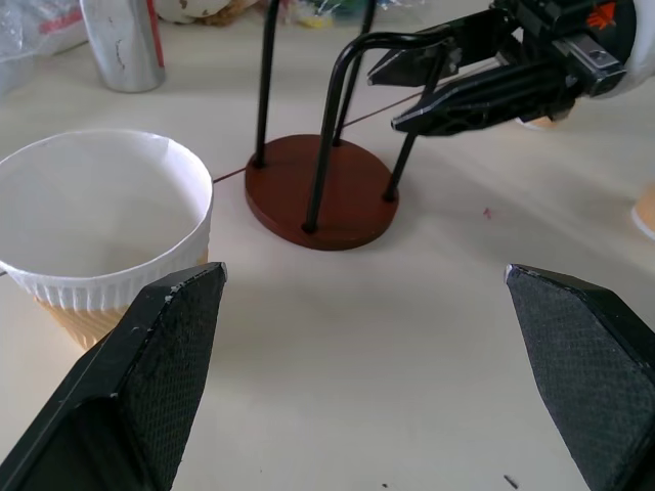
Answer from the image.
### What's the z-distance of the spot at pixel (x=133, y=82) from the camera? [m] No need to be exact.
0.32

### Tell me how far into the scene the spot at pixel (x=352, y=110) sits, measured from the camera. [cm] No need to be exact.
35

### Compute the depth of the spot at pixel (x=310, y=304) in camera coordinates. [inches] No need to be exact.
9

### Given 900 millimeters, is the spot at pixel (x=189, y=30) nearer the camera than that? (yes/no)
Yes.

